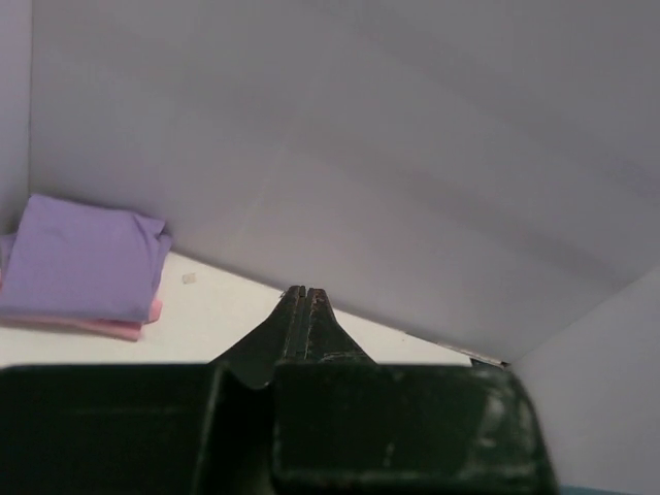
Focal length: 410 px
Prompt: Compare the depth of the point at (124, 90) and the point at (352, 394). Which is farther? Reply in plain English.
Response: The point at (124, 90), I'd say.

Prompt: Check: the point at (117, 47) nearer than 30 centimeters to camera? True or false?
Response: False

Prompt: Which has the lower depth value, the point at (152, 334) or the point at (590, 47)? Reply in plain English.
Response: The point at (590, 47) is in front.

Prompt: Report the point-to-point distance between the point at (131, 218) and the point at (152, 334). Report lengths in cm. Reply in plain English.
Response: I get 21 centimeters.

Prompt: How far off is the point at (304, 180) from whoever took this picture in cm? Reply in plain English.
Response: It's roughly 71 centimeters from the lens.

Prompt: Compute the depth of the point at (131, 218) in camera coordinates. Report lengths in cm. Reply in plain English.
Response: 72 centimeters, roughly.

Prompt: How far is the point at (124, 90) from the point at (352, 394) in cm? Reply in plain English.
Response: They're about 69 centimeters apart.

